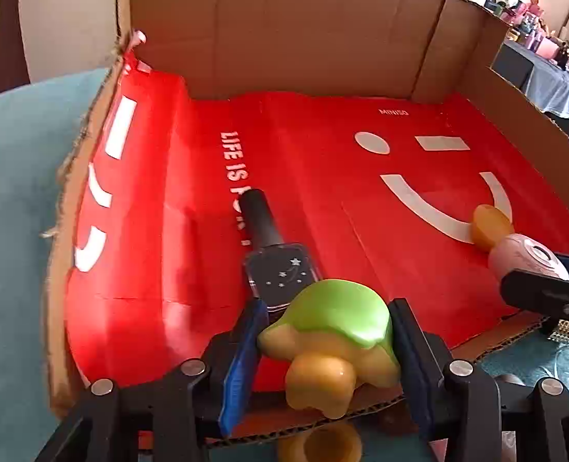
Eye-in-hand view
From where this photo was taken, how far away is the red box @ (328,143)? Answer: approximately 243 millimeters
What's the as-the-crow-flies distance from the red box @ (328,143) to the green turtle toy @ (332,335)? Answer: approximately 184 millimeters
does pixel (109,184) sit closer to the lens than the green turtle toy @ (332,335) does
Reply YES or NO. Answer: NO
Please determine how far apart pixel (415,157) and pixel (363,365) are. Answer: approximately 219 millimeters
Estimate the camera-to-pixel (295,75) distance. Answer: approximately 269 millimeters
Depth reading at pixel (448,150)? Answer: approximately 274 millimeters
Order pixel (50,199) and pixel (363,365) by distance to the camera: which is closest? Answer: pixel (363,365)
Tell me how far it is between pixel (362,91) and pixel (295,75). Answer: approximately 76 millimeters
